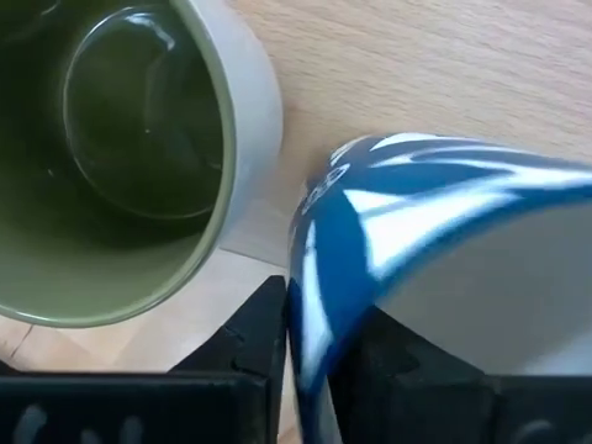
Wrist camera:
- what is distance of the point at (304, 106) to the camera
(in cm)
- 16.5 cm
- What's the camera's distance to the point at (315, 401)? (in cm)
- 7.4 cm
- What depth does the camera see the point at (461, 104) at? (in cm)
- 16.3 cm
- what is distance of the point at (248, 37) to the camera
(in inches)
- 5.0 in
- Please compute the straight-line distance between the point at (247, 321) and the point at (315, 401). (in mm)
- 20 mm
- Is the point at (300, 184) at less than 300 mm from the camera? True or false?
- true
